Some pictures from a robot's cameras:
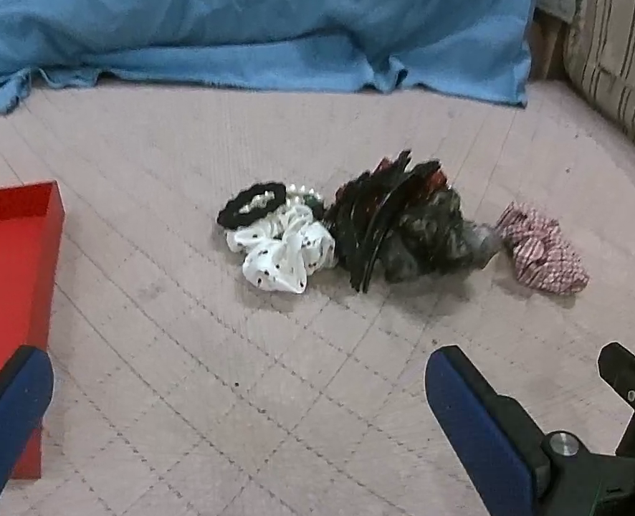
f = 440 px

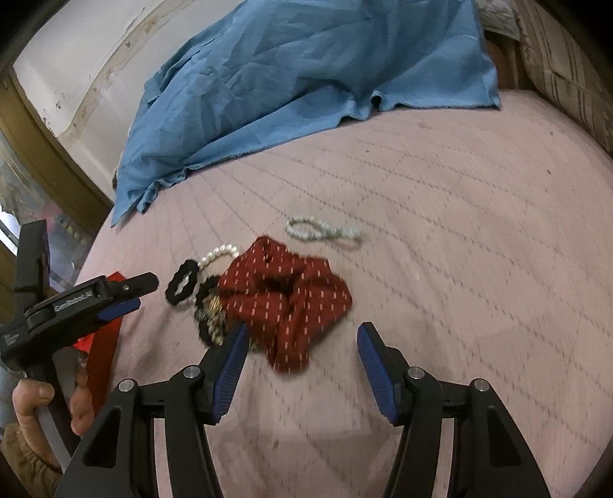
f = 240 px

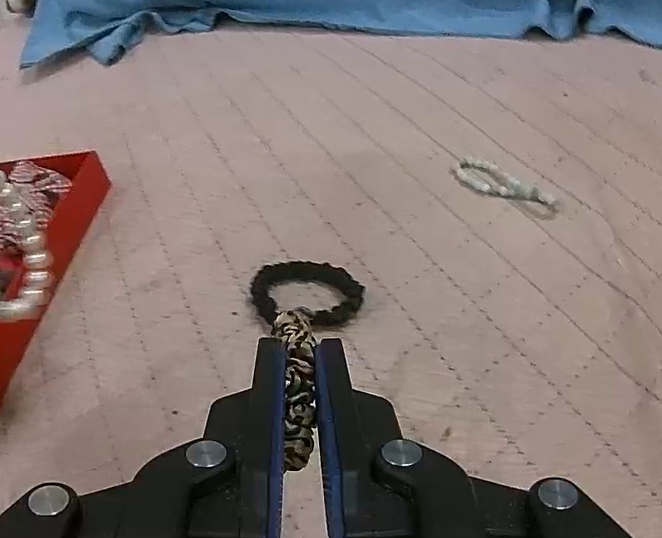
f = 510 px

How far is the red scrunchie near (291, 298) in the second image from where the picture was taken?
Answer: About 5.6 inches
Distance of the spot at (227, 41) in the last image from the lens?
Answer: About 20.3 inches
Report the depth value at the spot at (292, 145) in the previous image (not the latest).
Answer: About 12.7 inches
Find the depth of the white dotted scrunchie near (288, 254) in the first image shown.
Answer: About 11.4 inches
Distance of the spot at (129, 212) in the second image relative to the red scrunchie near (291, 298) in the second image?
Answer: About 25.8 inches
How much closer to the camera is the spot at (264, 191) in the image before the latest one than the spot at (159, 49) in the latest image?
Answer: 10.5 inches
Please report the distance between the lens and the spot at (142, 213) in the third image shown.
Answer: About 13.7 inches
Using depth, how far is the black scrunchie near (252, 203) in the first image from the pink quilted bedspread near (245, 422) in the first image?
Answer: About 6.6 inches
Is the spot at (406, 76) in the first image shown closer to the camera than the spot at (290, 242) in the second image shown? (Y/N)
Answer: N
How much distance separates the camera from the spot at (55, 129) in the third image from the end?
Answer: About 16.8 inches
